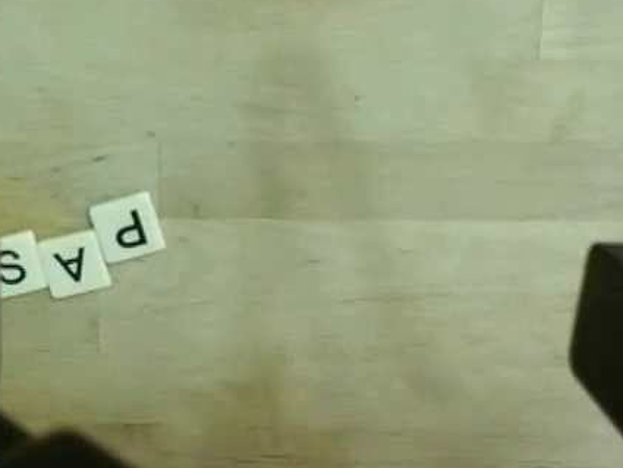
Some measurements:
[INFO] depth of the point at (443, 426) (cm): 35.2
[INFO] sensor-to-point at (598, 414) distance (cm): 35.5
[INFO] depth to the point at (25, 302) (cm): 32.5
